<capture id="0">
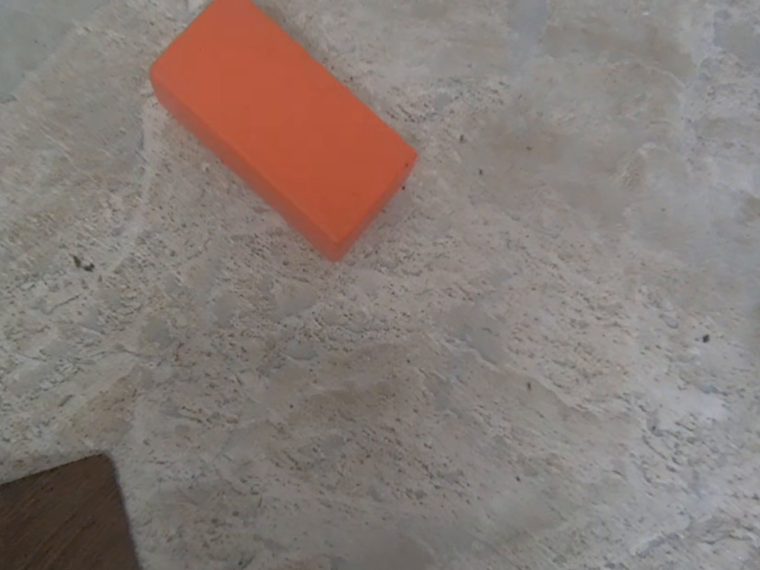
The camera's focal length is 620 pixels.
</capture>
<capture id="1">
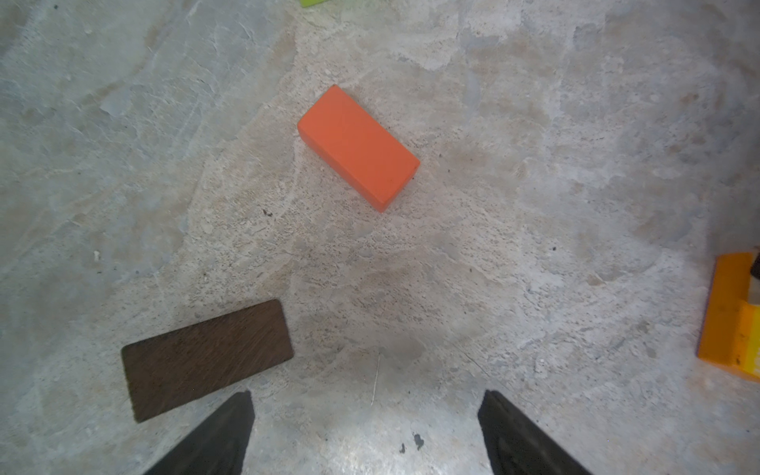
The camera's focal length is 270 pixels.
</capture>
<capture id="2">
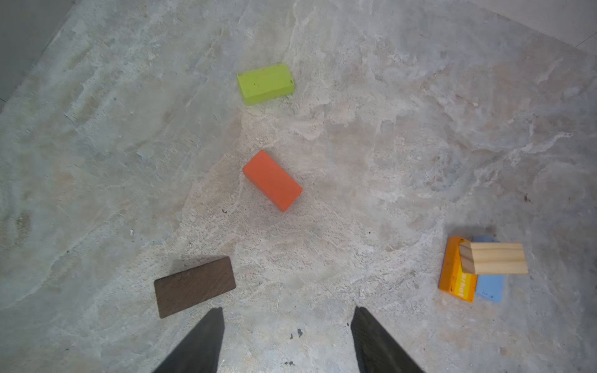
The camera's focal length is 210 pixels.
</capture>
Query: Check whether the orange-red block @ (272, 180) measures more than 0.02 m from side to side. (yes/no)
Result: Yes
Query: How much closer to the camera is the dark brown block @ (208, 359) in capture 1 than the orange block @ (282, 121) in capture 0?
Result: 0.024 m
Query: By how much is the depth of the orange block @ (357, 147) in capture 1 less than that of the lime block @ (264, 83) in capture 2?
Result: 0.102 m
